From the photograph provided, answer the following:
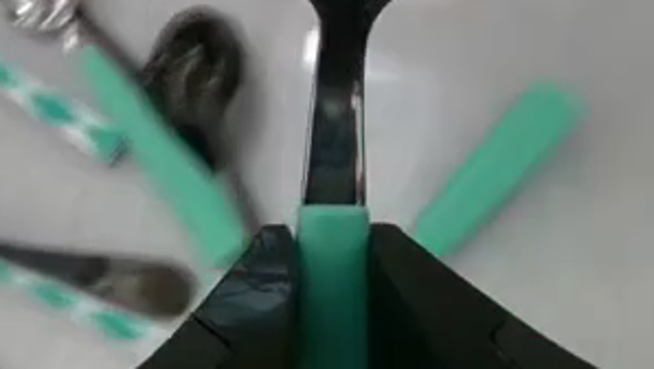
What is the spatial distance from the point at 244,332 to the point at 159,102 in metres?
0.22

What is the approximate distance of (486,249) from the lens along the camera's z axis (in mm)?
249

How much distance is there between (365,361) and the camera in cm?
9.2

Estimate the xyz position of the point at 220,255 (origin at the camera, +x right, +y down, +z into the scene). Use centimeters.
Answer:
(-3.8, 2.5, 25.1)

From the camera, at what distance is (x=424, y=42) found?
281mm

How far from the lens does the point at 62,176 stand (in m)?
0.28

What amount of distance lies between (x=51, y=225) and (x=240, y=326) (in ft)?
0.75

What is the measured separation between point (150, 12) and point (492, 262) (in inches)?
6.98

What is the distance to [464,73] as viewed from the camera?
27.4 cm

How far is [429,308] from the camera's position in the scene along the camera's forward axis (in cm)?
7.8

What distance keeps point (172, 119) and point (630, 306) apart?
0.17 metres

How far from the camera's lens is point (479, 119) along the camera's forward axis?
266 mm

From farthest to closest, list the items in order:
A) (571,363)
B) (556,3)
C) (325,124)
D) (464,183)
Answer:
(556,3) → (464,183) → (325,124) → (571,363)

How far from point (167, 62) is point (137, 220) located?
66mm

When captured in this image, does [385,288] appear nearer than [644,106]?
Yes

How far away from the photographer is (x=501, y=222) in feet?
0.83

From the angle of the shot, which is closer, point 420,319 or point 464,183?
point 420,319

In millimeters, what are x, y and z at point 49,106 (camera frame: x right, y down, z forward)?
(-116, -33, 285)

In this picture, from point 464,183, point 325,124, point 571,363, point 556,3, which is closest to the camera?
point 571,363

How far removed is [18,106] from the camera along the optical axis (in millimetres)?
298

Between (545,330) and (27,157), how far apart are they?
0.21 metres

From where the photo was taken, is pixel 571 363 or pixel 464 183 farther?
pixel 464 183

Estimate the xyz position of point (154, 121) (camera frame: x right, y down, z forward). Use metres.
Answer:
(-0.068, -0.025, 0.273)
